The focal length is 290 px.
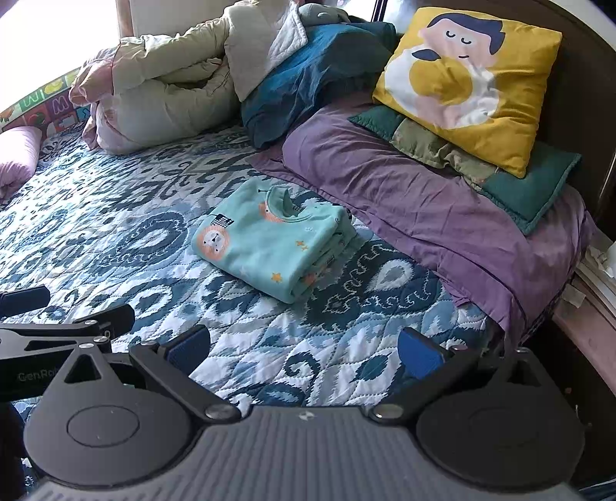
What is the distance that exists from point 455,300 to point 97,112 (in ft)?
3.751

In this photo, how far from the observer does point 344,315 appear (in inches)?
13.63

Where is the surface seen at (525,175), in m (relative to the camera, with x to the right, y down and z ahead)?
(0.366, -0.141, 0.354)

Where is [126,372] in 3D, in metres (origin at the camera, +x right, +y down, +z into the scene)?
(-0.057, 0.036, 0.074)

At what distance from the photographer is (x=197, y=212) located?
20.14 inches

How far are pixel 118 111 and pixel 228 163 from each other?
42.8cm

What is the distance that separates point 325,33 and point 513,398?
30.57 inches

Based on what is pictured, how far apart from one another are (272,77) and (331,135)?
303 mm

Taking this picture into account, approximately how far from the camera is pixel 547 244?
31.7 cm

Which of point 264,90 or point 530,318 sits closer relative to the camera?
point 530,318

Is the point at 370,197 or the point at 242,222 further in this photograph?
the point at 370,197

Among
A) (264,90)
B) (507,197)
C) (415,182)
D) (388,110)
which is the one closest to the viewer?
(507,197)

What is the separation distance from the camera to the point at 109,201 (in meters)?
0.569

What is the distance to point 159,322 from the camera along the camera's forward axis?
0.342 m

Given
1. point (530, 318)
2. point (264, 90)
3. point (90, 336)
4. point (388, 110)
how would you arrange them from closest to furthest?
point (90, 336) < point (530, 318) < point (388, 110) < point (264, 90)

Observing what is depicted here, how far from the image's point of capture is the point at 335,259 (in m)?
0.416

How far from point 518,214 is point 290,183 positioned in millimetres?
428

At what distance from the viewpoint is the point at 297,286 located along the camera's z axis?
0.359m

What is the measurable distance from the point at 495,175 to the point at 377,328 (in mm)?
327

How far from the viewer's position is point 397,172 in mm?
467

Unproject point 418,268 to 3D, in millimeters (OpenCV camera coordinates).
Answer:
(166, 11, 396)

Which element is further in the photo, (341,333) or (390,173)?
(390,173)

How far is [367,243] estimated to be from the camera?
17.11 inches
